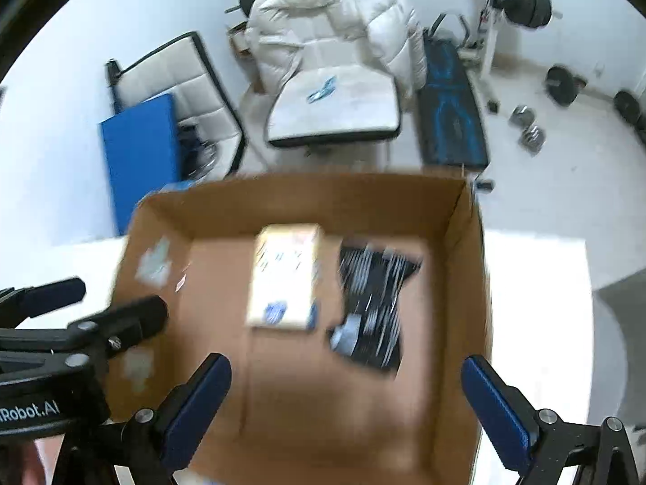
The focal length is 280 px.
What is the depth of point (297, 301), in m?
0.208
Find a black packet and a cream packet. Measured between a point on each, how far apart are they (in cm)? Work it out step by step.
Black packet: at (374, 304), depth ≈ 21.1 cm
Cream packet: at (286, 277), depth ≈ 21.3 cm
Gap in the image plane ≈ 7.1 cm
Depth gap = 21.3 - 21.1 = 0.2 cm
Total distance = sqrt(gap in the image plane^2 + depth gap^2) = sqrt(7.1^2 + 0.2^2) = 7.1 cm
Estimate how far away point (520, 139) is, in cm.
101.2
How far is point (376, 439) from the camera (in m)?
0.205
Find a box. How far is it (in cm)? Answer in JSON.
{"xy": [464, 295], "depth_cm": 17.8}
